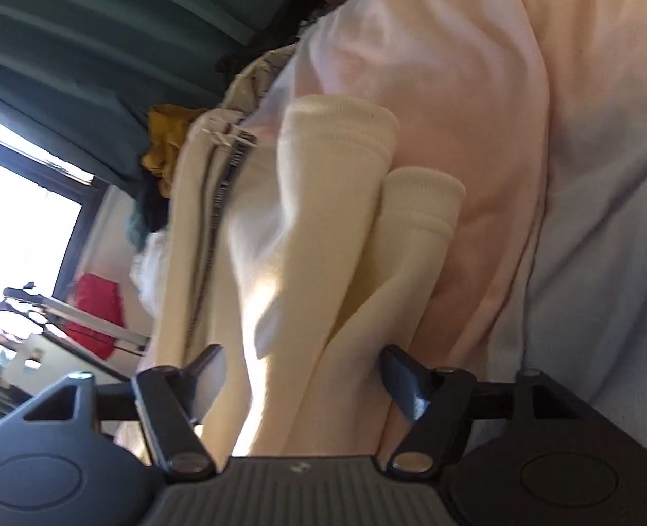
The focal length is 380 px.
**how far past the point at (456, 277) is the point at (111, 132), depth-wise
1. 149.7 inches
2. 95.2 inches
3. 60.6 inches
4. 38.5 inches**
4

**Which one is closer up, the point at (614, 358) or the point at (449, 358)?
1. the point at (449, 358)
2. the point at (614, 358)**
2

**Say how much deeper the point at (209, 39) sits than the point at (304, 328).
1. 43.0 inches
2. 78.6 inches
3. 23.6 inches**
1

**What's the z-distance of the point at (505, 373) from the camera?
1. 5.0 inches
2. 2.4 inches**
1

